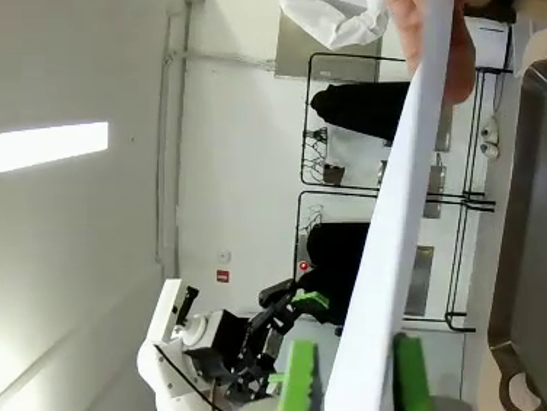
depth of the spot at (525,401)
Roughly 20.9 inches.

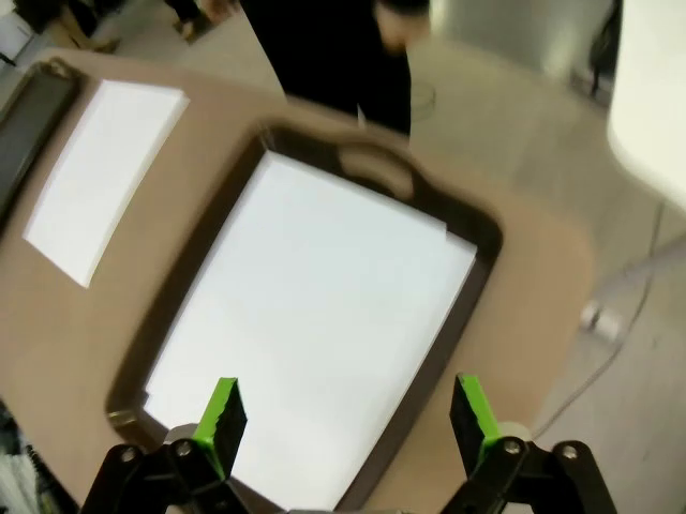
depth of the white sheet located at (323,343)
Roughly 14.3 inches.

